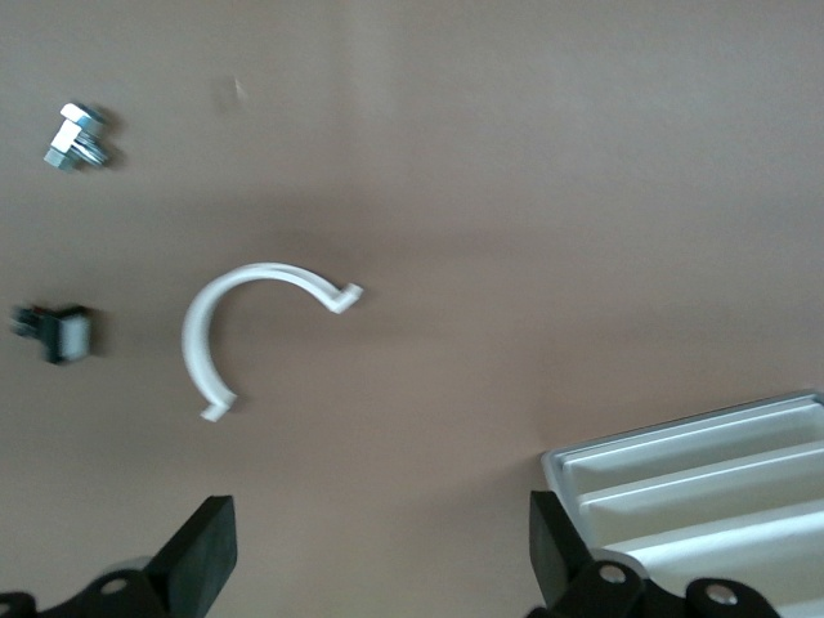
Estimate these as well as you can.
Does the TCP fall short of the curved white strip after 12 centimeters along its heading? Answer in JSON. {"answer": true}
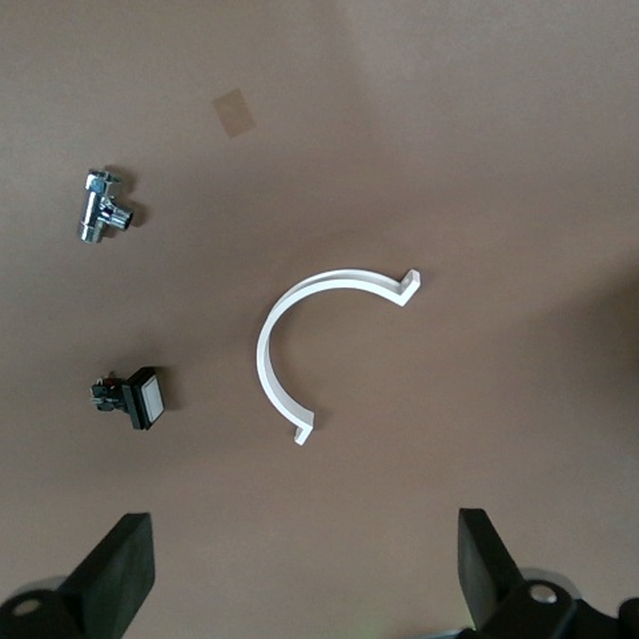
Does the TCP fall short of the curved white strip seen at (350,278) after 50 centimeters along its heading? Answer in JSON. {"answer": false}
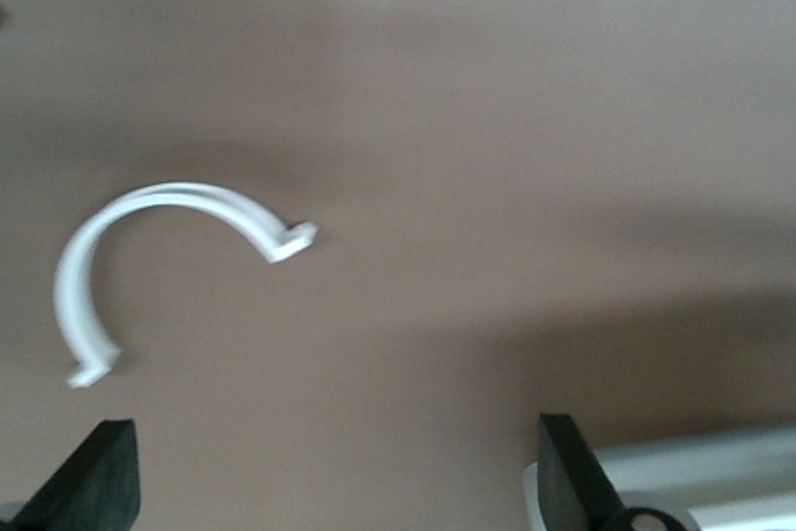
Does the TCP fall short of the curved white strip after 10 centimeters along its heading? Answer in JSON. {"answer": true}
